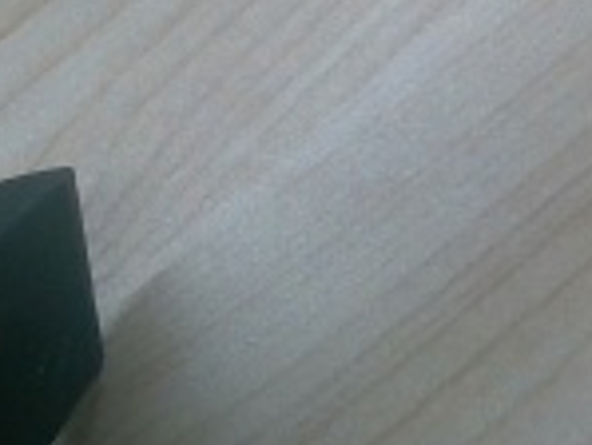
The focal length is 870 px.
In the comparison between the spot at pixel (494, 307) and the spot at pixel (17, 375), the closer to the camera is the spot at pixel (17, 375).
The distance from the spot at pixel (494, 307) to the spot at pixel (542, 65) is 1.7 in.
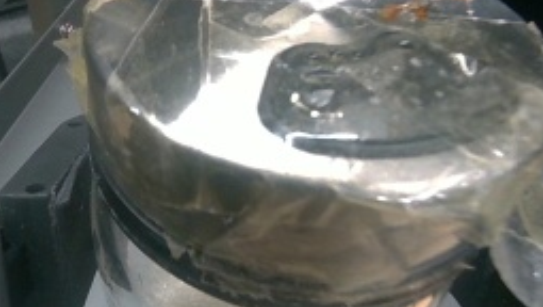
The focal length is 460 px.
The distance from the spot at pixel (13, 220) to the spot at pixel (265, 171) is 1.7 in.
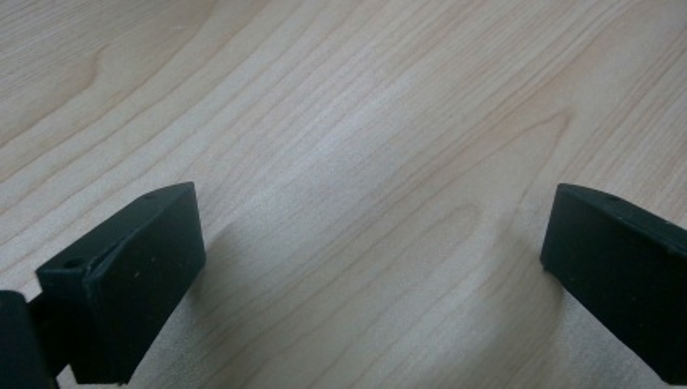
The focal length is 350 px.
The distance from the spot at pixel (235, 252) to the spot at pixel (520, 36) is 6.3 in.
